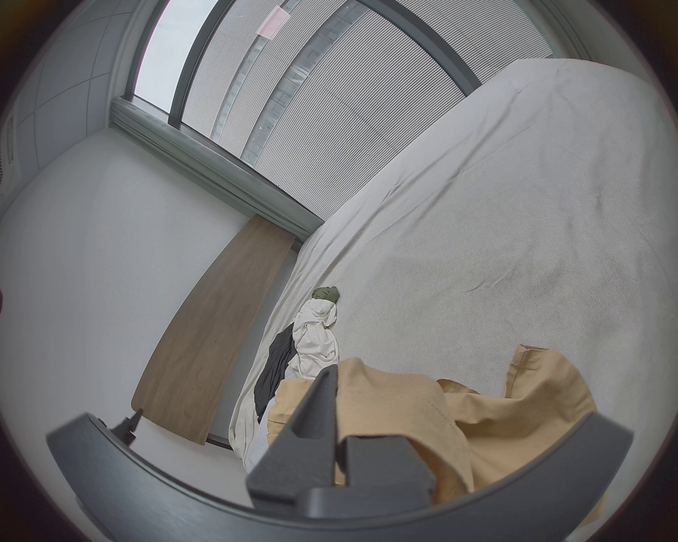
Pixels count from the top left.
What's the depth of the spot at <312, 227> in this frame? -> approx. 55 inches
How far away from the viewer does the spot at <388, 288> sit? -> approx. 15 inches
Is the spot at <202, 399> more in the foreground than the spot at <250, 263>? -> yes
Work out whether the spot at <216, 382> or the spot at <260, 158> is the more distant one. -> the spot at <260, 158>
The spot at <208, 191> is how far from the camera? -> approx. 49 inches
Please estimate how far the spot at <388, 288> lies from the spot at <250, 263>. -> approx. 41 inches
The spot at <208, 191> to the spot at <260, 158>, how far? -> approx. 21 inches
